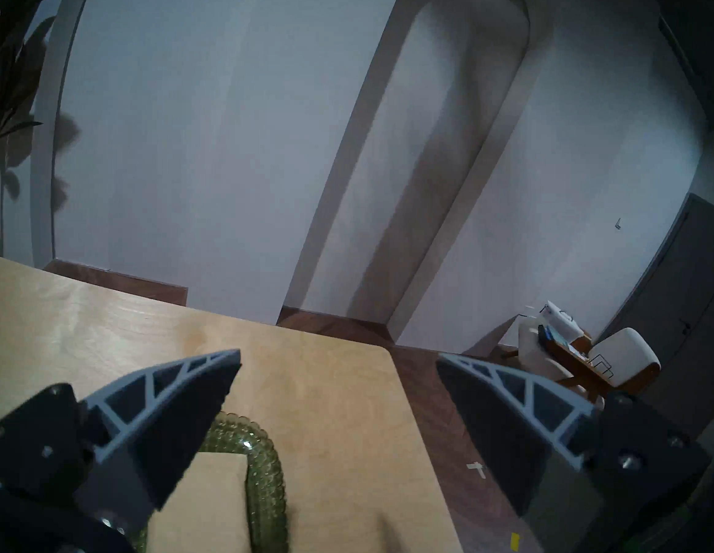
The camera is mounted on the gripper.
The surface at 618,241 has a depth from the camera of 223 cm.
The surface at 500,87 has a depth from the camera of 145 cm.
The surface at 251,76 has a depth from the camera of 103 cm.
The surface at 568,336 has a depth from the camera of 187 cm.
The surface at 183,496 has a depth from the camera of 24 cm.
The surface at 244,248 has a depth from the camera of 139 cm.
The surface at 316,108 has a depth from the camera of 115 cm.
